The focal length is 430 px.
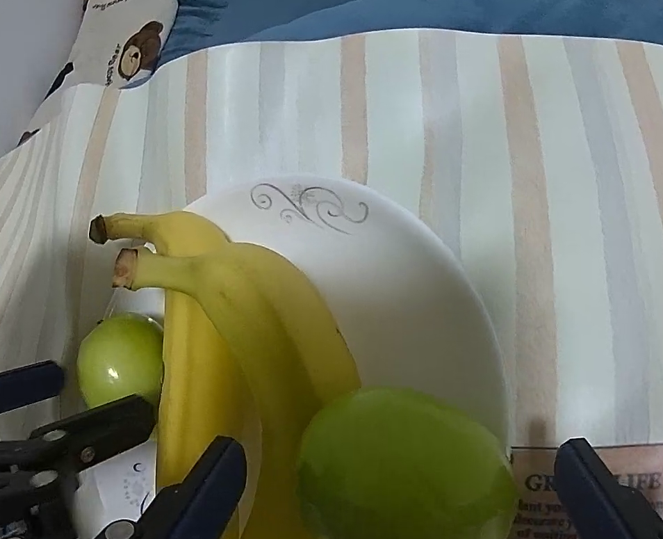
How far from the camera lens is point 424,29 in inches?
7.31

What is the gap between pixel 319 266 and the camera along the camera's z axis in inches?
6.28

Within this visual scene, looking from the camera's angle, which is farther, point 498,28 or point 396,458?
point 498,28

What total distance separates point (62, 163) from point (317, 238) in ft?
0.605

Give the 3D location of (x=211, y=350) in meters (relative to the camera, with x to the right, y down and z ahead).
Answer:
(-0.043, 0.027, 0.147)

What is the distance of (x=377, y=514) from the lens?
88mm

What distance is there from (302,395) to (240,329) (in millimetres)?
29

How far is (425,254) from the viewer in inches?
5.51

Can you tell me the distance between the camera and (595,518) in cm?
6.6

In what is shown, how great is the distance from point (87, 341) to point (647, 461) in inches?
8.79

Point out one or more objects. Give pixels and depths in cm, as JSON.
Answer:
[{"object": "brown printed label", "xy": [538, 534], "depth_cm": 10.5}, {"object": "bananas", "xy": [263, 354], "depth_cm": 13.0}]

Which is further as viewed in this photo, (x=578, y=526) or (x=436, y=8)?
(x=436, y=8)

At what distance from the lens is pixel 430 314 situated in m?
0.137

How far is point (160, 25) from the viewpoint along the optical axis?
0.867 metres

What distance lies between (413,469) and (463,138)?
0.130 metres

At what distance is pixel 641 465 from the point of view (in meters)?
0.097

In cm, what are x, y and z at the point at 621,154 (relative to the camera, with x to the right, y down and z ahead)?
(11.1, -5.0, 13.6)

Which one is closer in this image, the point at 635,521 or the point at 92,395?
the point at 635,521
